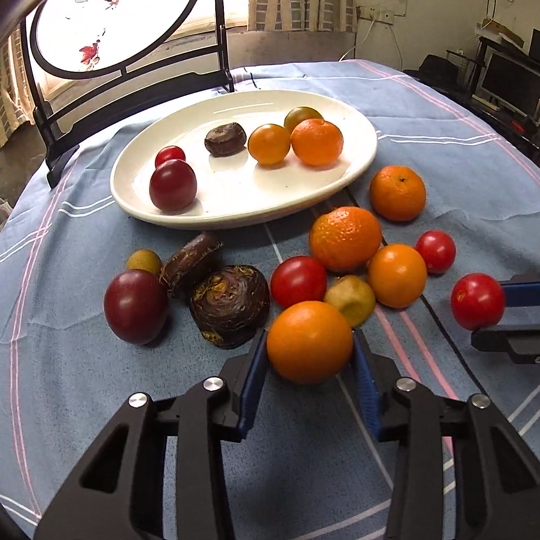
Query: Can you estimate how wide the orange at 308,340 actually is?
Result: about 37 millimetres
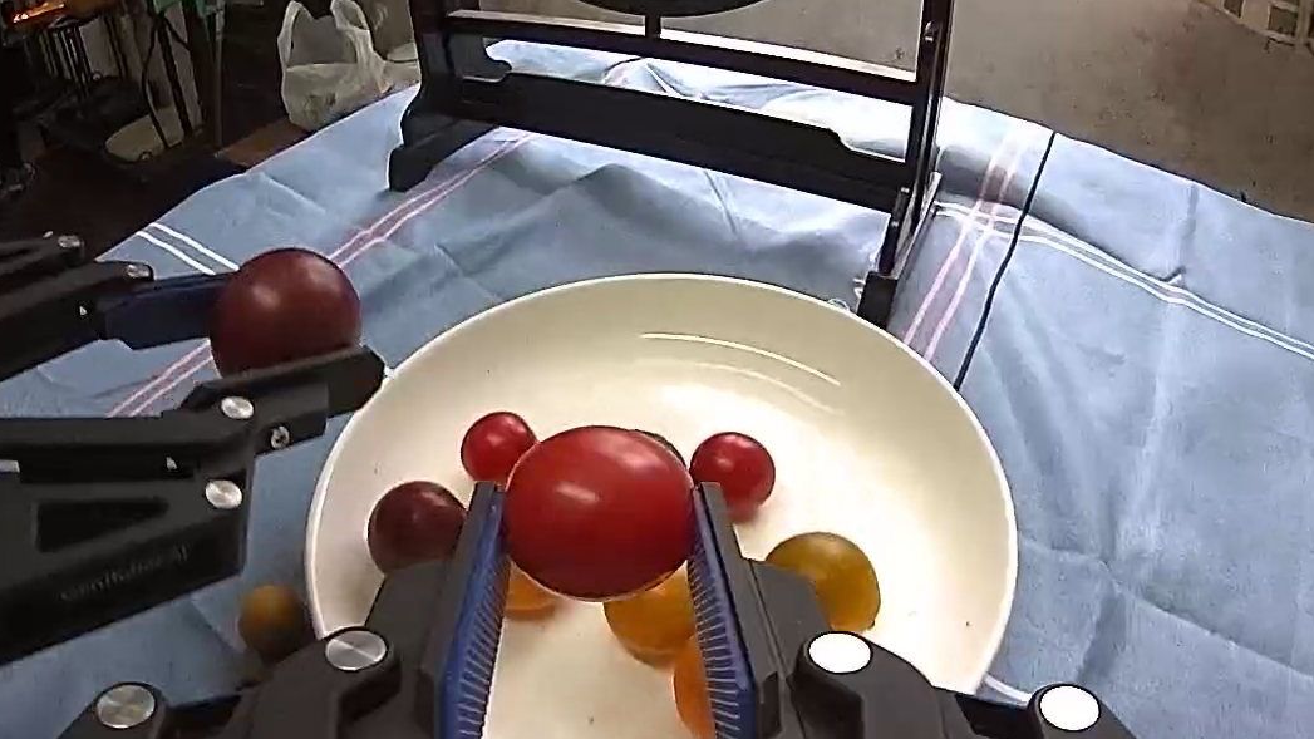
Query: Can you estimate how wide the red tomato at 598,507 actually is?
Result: about 29 millimetres
